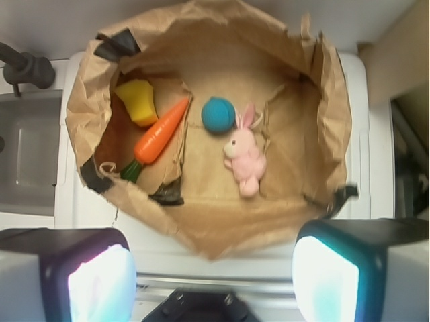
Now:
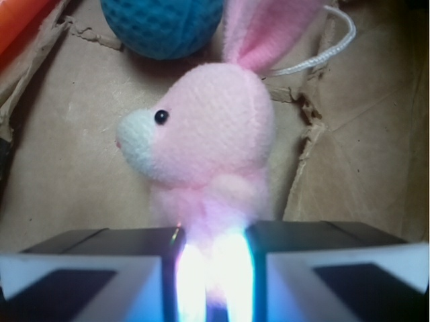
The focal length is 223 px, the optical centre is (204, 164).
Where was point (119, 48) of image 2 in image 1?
[204, 128]
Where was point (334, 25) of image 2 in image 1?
[269, 107]
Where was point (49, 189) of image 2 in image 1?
[195, 174]
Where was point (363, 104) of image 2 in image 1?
[284, 128]
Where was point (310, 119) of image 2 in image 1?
[266, 138]
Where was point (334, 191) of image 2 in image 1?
[278, 158]
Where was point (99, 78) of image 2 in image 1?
[201, 139]
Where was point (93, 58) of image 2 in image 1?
[197, 133]
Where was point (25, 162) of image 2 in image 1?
[186, 168]
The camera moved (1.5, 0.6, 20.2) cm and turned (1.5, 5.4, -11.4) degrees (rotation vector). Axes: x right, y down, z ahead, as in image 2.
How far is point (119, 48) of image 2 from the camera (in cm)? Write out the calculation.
In image 1: (204, 128)
Lens distortion: small
Without the rotation = (204, 128) rotated by (-1.5, -5.4, 11.4) degrees = (190, 132)
Disparity in y = 132 - 48 = 84 px
Pixels from centre = 132 - 164 = -32 px
Depth = (focal length * move down - pixels from centre * move ahead) / disparity = (223 * 0.6 - (-32) * 20.2) / 84 = (133.8 - (-646.4)) / 84 = 780.2 / 84 = 9.3 cm
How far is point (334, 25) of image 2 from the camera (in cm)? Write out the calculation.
In image 1: (269, 107)
Lens distortion: too large to triangulate
Depth ~ 8.0 cm
